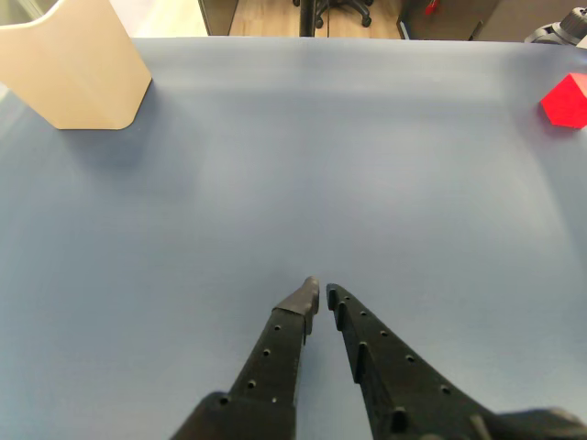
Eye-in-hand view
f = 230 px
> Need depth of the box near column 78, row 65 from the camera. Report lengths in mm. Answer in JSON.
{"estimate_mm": 193}
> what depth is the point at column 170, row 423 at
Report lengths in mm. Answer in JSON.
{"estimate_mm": 148}
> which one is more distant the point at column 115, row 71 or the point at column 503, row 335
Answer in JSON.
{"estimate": "point at column 115, row 71"}
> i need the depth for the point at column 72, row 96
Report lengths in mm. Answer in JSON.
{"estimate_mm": 212}
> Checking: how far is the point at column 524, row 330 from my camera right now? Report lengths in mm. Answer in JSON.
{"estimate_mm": 165}
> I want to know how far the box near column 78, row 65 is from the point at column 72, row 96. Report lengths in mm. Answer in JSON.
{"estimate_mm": 35}
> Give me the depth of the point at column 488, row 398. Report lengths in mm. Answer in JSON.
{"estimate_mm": 150}
